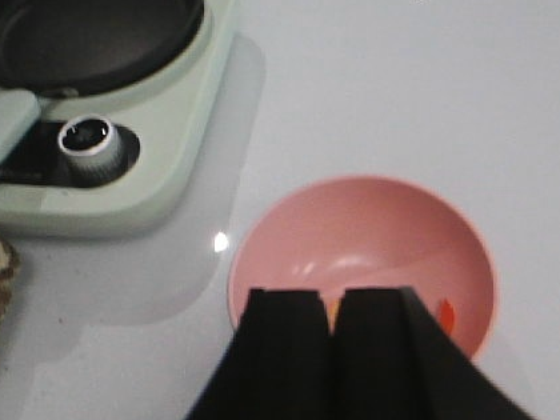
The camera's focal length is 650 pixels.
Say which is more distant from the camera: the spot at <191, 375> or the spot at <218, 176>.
The spot at <218, 176>.
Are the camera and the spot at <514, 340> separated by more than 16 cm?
Yes.
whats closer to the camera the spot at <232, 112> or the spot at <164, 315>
The spot at <164, 315>.
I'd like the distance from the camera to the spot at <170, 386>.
37 cm.
